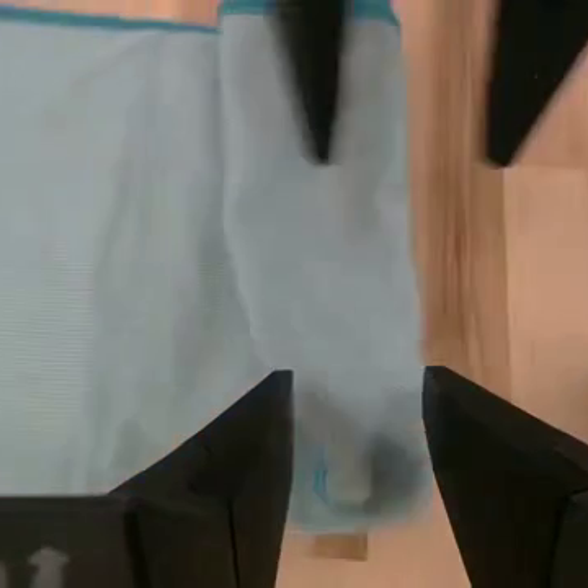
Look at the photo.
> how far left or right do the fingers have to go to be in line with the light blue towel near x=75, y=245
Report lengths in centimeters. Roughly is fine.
Just about 9 cm left.
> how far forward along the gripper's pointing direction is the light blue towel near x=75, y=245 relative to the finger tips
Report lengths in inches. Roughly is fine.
Still 3 in.
